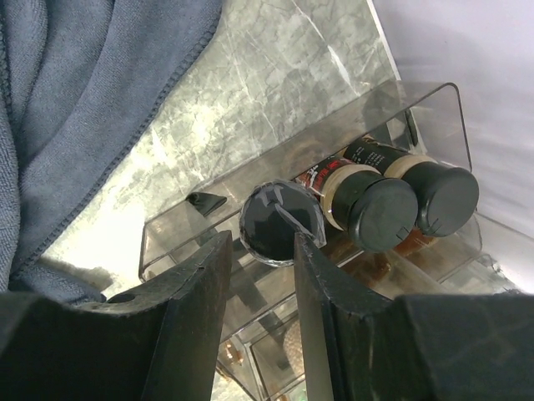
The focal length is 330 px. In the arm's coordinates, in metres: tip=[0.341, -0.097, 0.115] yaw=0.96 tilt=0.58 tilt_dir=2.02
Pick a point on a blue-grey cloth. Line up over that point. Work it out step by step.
Blue-grey cloth: at (89, 67)
Spot straight below the gripper: (257, 232)
Gap right in the image ~ -0.074 m
Gap up in the image ~ 0.074 m
Image right, in the arm's axes = (cos(yaw), sin(yaw)) = (cos(0.96), sin(0.96)) = (0.574, 0.819)
Image up, in the arm's axes = (-sin(yaw), cos(yaw)) = (-0.819, 0.574)
Move = gap right * image right + gap up * image up = -0.074 * (0.574, 0.819) + 0.074 * (-0.819, 0.574) = (-0.103, -0.018) m
Target = tip + move = (0.341, -0.097) + (-0.103, -0.018) = (0.238, -0.115) m
Length of the move = sqrt((-0.103)**2 + (-0.018)**2) = 0.105 m
Lined up to begin with (within 0.02 m)? 0.105 >= 0.02, so no
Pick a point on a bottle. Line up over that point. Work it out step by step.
Bottle: at (445, 190)
Spot straight below the gripper: (257, 232)
Gap right in the image ~ 0.099 m
Gap up in the image ~ 0.013 m
Image right, in the arm's axes = (cos(yaw), sin(yaw)) = (cos(0.96), sin(0.96)) = (0.574, 0.819)
Image up, in the arm's axes = (-sin(yaw), cos(yaw)) = (-0.819, 0.574)
Move = gap right * image right + gap up * image up = 0.099 * (0.574, 0.819) + 0.013 * (-0.819, 0.574) = (0.046, 0.089) m
Target = tip + move = (0.341, -0.097) + (0.046, 0.089) = (0.387, -0.008) m
Length of the move = sqrt(0.046**2 + 0.089**2) = 0.100 m
Lined up to begin with (within 0.02 m)? 0.100 >= 0.02, so no
